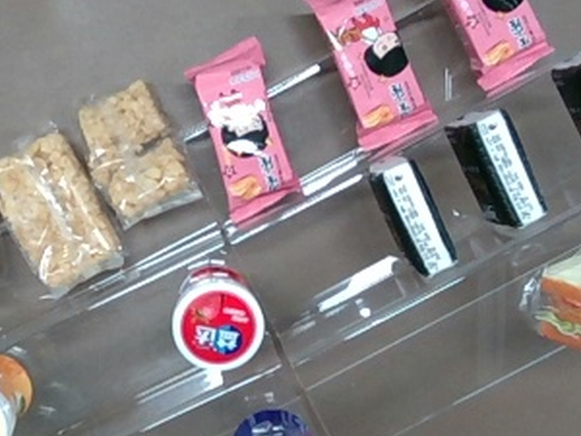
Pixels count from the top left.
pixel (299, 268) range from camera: 61 cm
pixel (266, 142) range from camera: 54 cm
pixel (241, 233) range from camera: 60 cm
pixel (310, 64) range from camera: 61 cm
